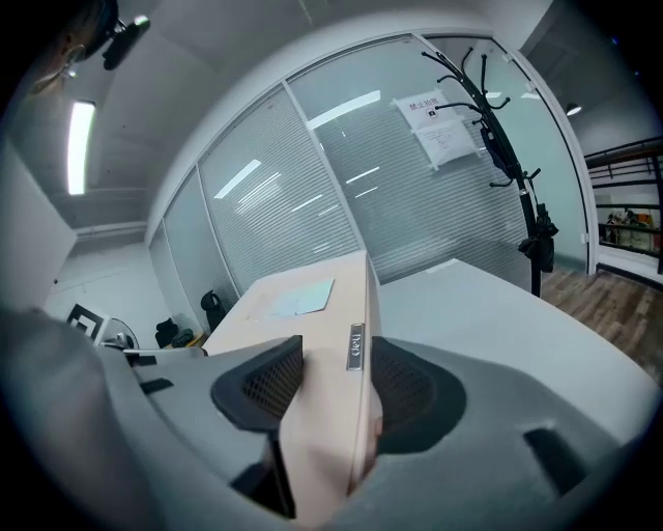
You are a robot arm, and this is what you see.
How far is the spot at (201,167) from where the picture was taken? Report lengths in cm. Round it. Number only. 106
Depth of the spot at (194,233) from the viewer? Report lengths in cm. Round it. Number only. 120
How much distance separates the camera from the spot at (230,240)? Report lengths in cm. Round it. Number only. 108
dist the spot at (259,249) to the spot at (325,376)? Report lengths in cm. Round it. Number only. 107
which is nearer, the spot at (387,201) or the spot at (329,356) spot at (329,356)
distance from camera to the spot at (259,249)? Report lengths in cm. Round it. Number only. 102
